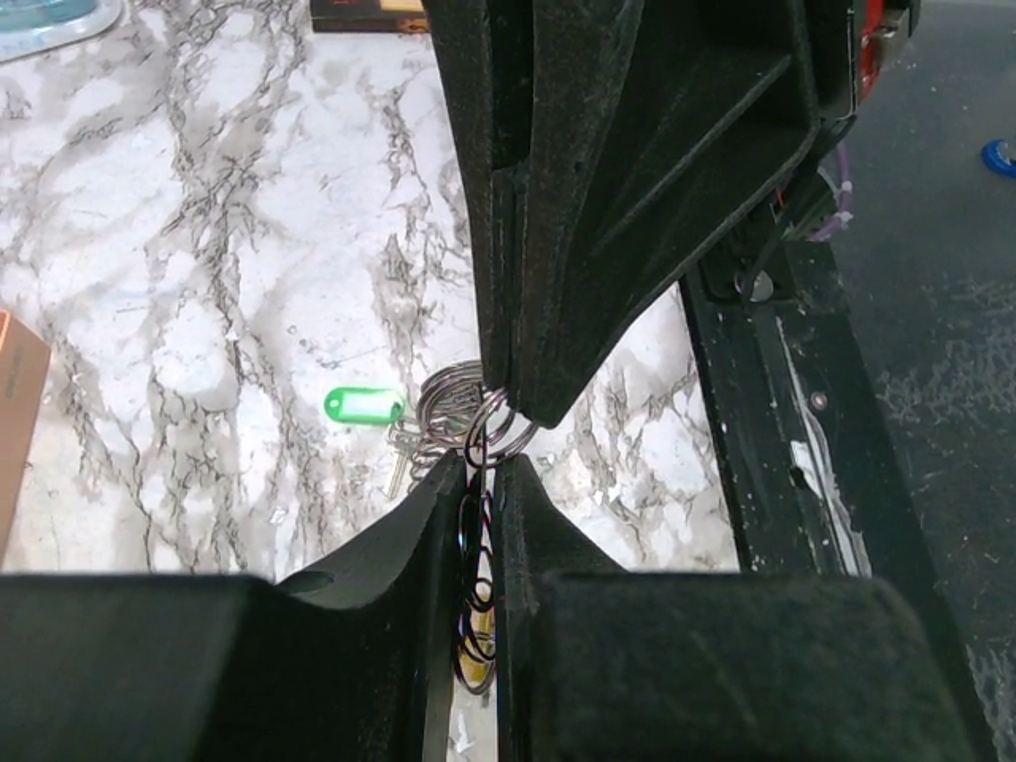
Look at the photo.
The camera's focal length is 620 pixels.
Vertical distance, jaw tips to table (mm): 227
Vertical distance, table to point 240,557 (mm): 0
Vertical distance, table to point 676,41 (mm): 304
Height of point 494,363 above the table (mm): 260
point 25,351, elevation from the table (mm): 24
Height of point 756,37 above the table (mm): 306
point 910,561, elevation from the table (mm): 0
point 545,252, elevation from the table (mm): 287
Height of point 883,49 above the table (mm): 306
